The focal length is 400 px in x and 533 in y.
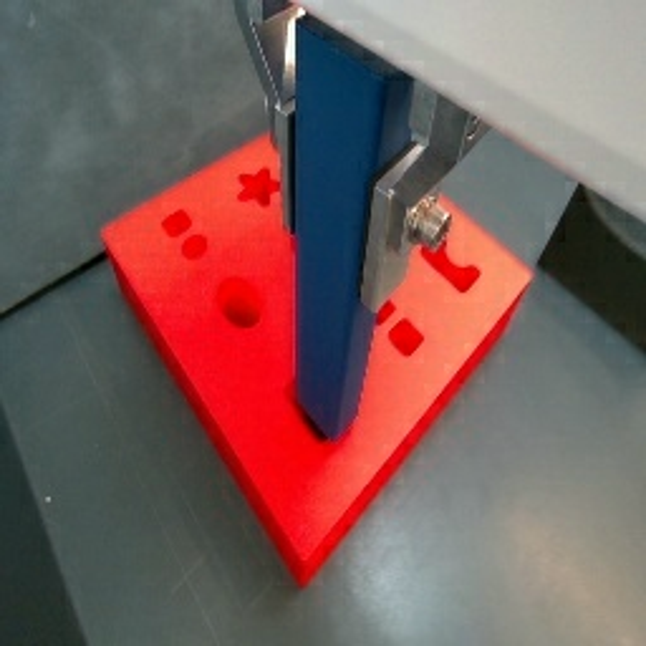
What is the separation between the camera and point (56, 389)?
0.924ft

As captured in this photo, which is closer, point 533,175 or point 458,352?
point 458,352

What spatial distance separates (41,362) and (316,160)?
0.27m

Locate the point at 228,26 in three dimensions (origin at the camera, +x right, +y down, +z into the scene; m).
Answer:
(-0.086, -0.221, 0.386)

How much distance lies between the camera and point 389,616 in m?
0.23

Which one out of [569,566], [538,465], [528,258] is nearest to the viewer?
[569,566]

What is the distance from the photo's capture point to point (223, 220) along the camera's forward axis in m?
0.30

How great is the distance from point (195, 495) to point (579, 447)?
270mm

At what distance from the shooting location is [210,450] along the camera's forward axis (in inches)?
10.52

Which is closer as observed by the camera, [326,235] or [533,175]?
[326,235]

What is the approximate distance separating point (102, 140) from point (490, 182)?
38.3 centimetres

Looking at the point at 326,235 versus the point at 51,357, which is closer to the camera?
the point at 326,235

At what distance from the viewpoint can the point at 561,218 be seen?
13.36 inches

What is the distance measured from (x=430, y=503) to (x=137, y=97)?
34.4cm

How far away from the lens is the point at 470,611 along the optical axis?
0.23 m

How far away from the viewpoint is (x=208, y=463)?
26.3 centimetres

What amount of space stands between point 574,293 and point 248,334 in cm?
29.6

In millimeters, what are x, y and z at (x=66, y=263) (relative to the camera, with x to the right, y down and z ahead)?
(-205, -39, 324)

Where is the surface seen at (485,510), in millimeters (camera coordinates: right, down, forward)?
(112, 91, 258)

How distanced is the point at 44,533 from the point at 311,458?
0.546ft

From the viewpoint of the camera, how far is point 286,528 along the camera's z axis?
0.653 feet

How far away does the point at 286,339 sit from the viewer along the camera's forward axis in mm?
253

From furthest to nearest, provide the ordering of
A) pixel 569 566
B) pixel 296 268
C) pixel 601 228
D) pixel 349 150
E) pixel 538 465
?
pixel 601 228
pixel 538 465
pixel 569 566
pixel 296 268
pixel 349 150
